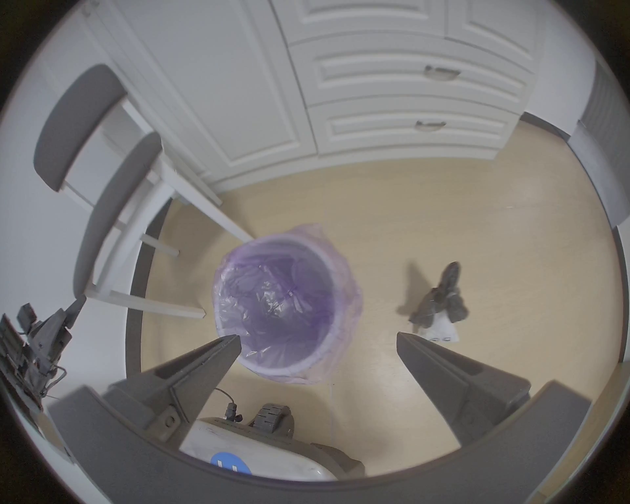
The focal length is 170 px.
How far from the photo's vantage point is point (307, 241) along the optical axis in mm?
274

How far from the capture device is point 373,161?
0.606 m

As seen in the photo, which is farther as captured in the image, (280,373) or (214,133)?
(214,133)

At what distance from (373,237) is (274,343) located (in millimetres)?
396

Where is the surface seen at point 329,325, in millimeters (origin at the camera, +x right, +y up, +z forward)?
(21, -102, 224)

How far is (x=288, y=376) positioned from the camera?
0.211 meters

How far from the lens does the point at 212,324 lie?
524mm

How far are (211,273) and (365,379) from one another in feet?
2.083

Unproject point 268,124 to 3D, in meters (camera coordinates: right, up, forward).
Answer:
(-0.147, 0.406, 0.452)

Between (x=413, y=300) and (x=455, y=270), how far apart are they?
0.170 m

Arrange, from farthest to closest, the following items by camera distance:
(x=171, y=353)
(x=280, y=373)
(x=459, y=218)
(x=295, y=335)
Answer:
(x=171, y=353)
(x=459, y=218)
(x=295, y=335)
(x=280, y=373)

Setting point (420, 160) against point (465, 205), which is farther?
point (420, 160)

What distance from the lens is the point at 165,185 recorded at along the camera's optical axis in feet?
0.788

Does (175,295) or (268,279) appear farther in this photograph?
(175,295)

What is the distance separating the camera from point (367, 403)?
1.122 ft

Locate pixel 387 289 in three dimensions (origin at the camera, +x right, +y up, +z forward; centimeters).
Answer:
(20.0, -10.2, 44.1)

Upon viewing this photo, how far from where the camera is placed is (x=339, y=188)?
23.48 inches

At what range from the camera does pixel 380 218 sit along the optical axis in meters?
0.518

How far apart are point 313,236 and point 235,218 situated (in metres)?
0.513

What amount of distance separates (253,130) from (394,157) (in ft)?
1.738

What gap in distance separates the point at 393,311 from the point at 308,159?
600 mm

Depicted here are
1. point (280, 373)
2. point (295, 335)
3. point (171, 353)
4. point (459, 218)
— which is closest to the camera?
point (280, 373)

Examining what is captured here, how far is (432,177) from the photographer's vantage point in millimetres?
522
